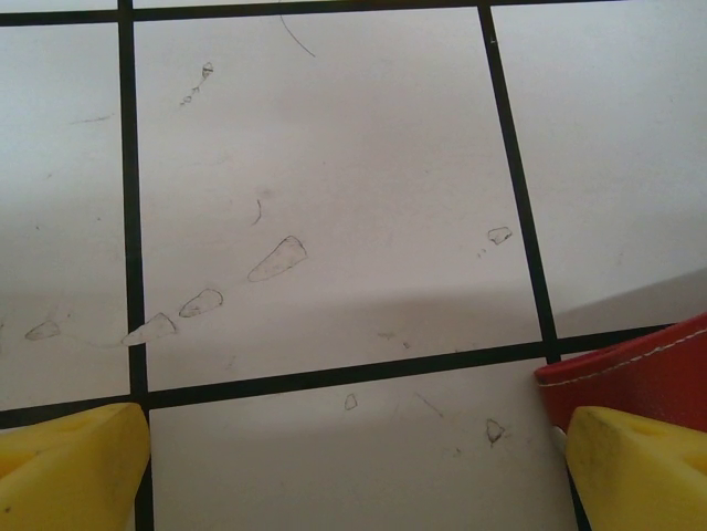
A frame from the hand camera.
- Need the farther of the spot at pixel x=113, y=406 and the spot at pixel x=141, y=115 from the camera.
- the spot at pixel x=141, y=115
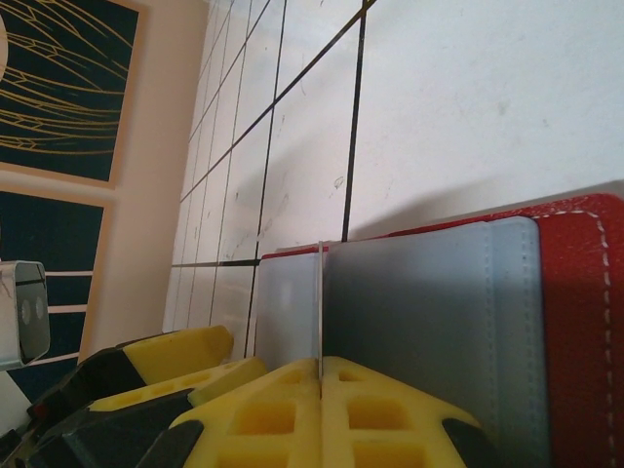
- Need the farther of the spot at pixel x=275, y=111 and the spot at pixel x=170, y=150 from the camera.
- the spot at pixel x=170, y=150
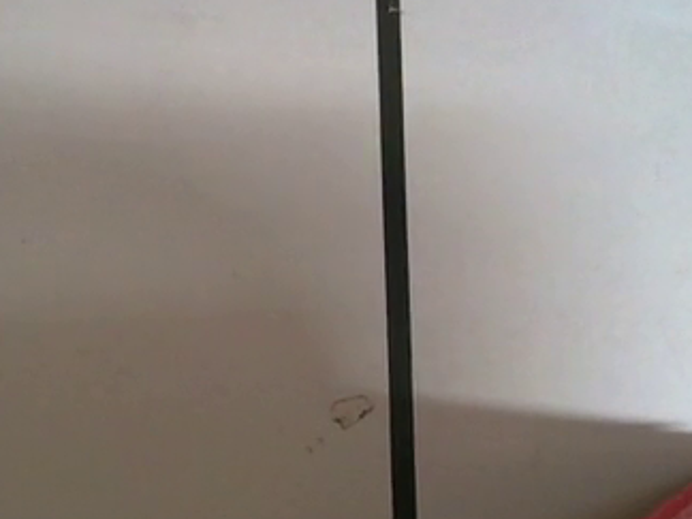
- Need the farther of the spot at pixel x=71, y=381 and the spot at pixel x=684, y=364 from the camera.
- the spot at pixel x=684, y=364
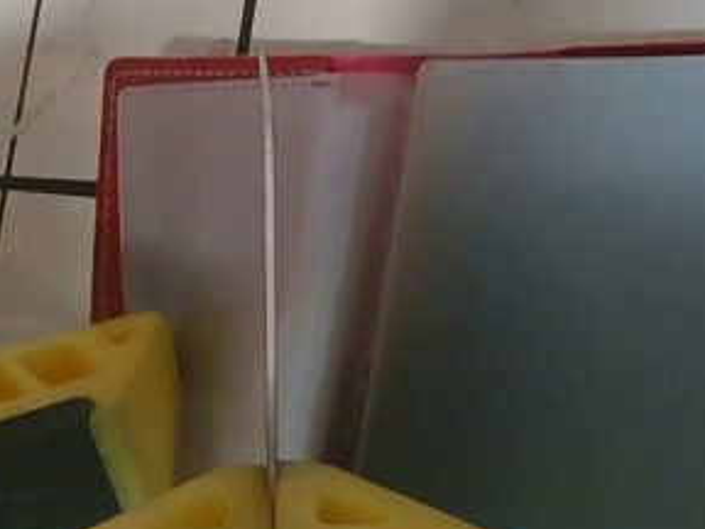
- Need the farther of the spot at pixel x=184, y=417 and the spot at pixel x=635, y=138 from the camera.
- the spot at pixel x=184, y=417
